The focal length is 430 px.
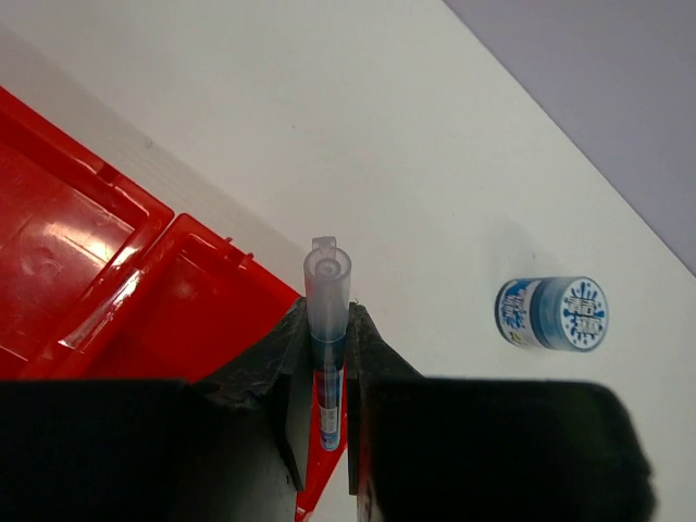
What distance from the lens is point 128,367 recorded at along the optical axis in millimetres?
265

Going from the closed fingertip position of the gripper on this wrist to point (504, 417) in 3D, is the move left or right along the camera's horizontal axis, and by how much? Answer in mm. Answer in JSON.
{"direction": "right", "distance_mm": 18}

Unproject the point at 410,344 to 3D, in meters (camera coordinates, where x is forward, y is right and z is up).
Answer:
(0.359, 0.052, -0.067)

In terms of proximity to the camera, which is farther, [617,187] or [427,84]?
[617,187]

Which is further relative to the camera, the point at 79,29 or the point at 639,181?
the point at 639,181

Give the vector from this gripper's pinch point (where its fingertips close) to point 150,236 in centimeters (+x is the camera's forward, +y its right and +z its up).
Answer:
(5.8, -9.0, 3.0)

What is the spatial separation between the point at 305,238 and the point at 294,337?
0.728 ft

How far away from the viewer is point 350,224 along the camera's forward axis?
0.343m

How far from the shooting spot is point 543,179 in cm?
44.4

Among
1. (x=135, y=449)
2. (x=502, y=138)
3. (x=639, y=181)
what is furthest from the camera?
(x=639, y=181)

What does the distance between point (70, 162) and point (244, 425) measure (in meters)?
0.203

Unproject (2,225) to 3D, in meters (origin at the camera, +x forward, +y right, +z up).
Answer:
(0.244, -0.199, 0.023)

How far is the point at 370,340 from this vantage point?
10.4 centimetres

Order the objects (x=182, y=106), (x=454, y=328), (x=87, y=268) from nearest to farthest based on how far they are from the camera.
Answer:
(x=87, y=268) < (x=182, y=106) < (x=454, y=328)

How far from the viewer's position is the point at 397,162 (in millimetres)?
367

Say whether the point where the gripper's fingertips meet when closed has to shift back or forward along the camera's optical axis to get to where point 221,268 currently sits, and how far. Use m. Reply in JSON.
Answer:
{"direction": "forward", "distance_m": 0.082}

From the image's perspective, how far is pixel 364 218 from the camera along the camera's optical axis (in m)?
0.349

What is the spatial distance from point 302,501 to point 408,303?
0.169 meters

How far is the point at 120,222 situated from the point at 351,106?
0.650ft

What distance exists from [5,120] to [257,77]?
16.7 cm

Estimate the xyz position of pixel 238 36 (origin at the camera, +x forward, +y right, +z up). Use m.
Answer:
(0.315, -0.081, 0.169)

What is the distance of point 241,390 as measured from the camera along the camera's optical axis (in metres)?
0.073

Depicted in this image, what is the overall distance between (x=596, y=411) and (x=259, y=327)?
283 mm

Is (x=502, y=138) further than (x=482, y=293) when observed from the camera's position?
Yes

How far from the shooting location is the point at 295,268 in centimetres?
32.0

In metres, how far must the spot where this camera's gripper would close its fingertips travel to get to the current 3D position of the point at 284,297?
0.096

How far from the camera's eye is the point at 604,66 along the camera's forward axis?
15.10 inches
